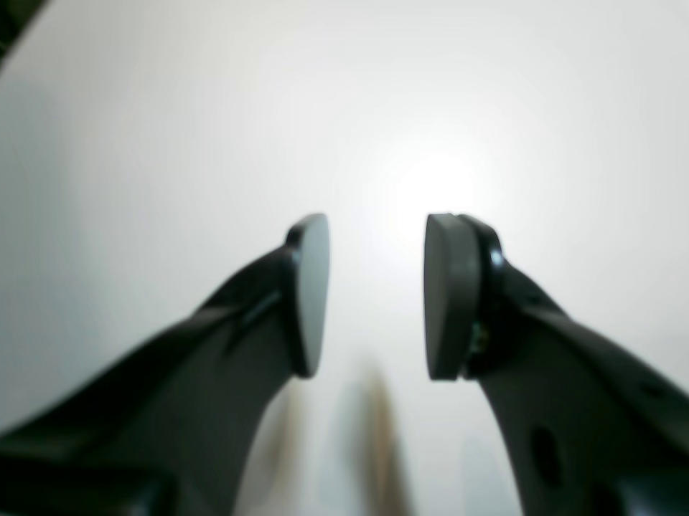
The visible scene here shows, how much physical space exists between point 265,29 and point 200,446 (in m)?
0.257

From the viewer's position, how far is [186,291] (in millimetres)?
216

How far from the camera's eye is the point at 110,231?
0.750 feet

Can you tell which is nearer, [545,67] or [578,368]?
[578,368]

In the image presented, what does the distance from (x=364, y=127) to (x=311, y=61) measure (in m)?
0.058

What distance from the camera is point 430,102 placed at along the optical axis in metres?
0.233

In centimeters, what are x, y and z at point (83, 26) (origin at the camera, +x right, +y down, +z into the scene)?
(-15.8, -14.1, 25.3)

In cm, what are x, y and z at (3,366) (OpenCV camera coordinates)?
(-17.4, 5.6, 21.5)

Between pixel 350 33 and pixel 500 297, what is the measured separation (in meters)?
0.226

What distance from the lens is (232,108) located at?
24.2 cm

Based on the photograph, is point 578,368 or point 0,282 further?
point 0,282

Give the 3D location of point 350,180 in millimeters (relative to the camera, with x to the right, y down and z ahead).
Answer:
(4, -44, 224)

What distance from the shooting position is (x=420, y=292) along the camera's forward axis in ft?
0.660

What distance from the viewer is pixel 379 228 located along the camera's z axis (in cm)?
21.4

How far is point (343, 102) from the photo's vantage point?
238 millimetres

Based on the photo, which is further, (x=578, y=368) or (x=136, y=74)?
(x=136, y=74)

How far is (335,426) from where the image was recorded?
0.188 m

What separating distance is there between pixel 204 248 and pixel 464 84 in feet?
0.595

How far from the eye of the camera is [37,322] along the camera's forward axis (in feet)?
0.720

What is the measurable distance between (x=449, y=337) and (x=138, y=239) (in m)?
0.196
